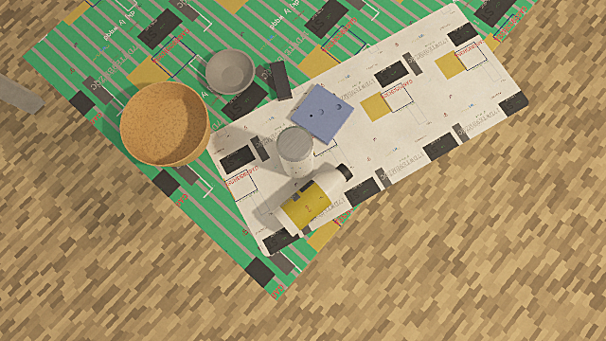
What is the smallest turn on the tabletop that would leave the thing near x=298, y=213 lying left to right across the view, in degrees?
40
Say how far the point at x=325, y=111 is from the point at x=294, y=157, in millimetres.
174
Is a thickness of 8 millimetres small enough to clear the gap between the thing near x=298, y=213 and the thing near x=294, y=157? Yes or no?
yes
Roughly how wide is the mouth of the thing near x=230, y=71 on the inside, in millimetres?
82
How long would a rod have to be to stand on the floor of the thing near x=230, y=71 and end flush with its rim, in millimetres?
19
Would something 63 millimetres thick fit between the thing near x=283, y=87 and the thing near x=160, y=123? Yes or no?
yes
